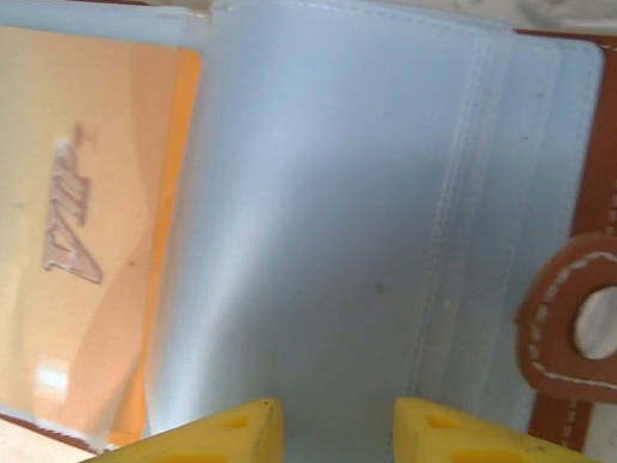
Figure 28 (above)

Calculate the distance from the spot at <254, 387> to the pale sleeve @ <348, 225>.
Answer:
I get 1.4 inches.
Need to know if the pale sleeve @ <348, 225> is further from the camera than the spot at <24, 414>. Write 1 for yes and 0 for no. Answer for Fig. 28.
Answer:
0
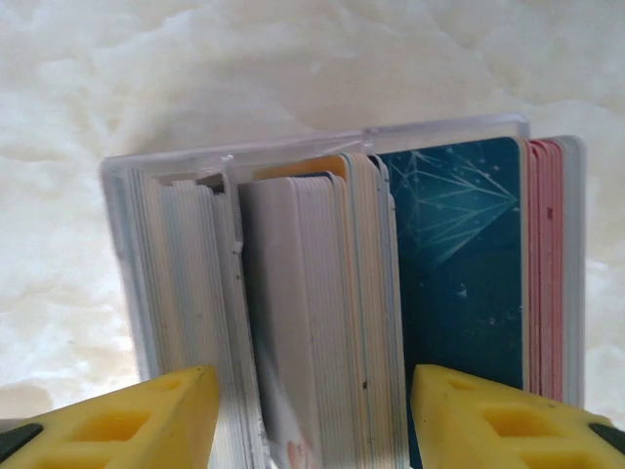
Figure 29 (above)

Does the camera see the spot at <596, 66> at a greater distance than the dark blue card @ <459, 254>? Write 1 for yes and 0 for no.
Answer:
1
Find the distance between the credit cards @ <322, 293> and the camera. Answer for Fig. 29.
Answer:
3.0 inches.
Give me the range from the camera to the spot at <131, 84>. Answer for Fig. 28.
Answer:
About 3.9 inches.
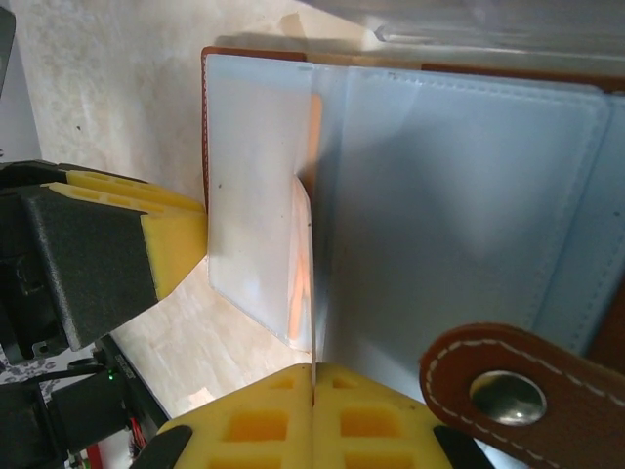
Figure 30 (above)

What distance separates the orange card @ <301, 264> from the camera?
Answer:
Its depth is about 4.8 inches.
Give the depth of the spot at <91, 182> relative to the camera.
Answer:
Depth: 6.7 inches.
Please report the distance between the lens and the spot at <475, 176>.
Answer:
Estimated at 3.2 inches.
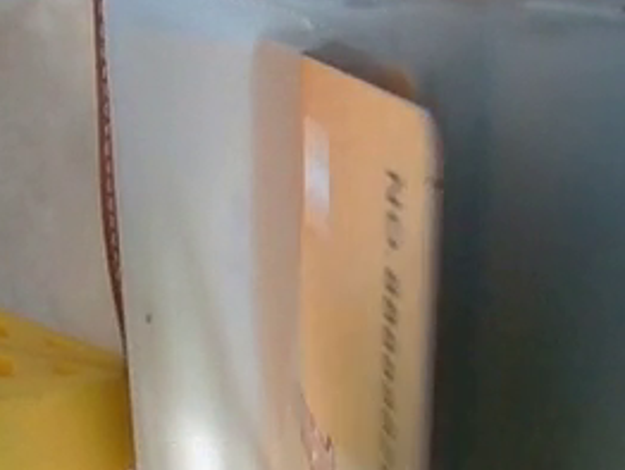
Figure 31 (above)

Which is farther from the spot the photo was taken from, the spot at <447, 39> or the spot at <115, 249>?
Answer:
The spot at <115, 249> is farther.
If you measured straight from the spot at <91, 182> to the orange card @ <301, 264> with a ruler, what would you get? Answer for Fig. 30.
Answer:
Roughly 4.3 inches.
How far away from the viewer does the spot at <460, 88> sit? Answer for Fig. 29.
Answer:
5.5 inches, roughly.
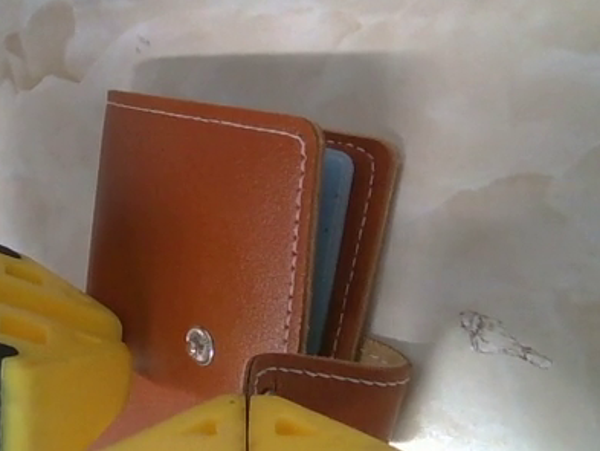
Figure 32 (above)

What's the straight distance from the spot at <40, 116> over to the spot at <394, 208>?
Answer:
Close to 5.0 inches.
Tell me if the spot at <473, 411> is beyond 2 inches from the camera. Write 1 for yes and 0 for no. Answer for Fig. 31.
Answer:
1
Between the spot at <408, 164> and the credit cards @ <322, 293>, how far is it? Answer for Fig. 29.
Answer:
I get 1.3 inches.
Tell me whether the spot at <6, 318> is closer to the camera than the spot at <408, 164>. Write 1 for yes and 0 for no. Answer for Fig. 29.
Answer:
0
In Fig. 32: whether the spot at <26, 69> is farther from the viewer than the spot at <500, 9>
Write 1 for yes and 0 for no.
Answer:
1
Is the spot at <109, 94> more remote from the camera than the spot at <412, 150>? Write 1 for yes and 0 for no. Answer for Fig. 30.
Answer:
1
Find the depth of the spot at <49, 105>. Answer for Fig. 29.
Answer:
I'd estimate 5.4 inches.
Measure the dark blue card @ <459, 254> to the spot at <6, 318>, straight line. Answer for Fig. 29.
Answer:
I'd say 6.5 inches.
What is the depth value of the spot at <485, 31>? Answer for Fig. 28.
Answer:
3.3 inches from the camera.
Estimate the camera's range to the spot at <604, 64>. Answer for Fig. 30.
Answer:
About 2.6 inches from the camera.
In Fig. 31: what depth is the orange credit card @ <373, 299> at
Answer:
3.2 inches.
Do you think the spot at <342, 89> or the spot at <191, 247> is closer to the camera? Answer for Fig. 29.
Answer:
The spot at <191, 247> is in front.
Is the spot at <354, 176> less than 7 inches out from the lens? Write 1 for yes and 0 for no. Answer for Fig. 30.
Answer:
1
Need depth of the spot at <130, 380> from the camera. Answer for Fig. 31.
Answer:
Looks like 6.1 inches.
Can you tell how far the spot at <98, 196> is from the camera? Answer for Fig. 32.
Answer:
Around 6.0 inches.
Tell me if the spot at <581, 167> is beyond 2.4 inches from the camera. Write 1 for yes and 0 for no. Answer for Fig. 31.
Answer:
1
